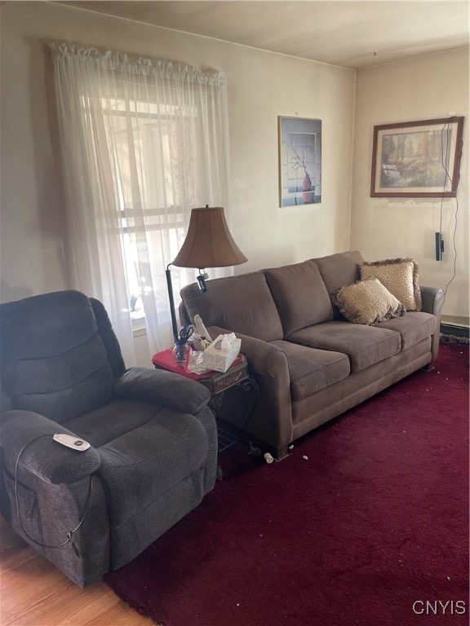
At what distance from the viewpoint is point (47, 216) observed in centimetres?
271

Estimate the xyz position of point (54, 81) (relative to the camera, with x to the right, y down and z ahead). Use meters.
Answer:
(-1.01, -1.29, 2.58)

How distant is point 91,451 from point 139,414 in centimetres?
49

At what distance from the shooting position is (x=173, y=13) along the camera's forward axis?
281 cm

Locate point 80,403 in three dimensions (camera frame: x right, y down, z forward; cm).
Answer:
(-76, 45, 229)

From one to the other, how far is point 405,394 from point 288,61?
9.43 feet

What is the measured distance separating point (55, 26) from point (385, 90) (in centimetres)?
309

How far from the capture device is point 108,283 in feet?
9.60

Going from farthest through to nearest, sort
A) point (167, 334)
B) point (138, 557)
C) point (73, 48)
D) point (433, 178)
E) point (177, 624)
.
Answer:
point (433, 178), point (167, 334), point (73, 48), point (138, 557), point (177, 624)

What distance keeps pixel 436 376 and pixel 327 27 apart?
104 inches

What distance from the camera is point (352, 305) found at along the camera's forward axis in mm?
3426

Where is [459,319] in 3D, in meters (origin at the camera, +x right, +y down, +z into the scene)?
(2.12, 0.06, 4.36)

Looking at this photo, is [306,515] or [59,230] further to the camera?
[59,230]

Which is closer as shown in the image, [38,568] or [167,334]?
[38,568]

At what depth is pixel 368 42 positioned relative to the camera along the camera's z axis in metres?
3.61

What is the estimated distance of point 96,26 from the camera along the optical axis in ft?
9.04

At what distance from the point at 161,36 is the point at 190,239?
1523mm

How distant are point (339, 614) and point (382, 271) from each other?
2617mm

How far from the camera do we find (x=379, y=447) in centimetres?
267

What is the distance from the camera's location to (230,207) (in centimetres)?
359

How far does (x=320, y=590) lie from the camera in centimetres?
176

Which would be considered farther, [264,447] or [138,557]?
[264,447]

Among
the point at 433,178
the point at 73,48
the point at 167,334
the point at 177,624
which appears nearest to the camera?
the point at 177,624
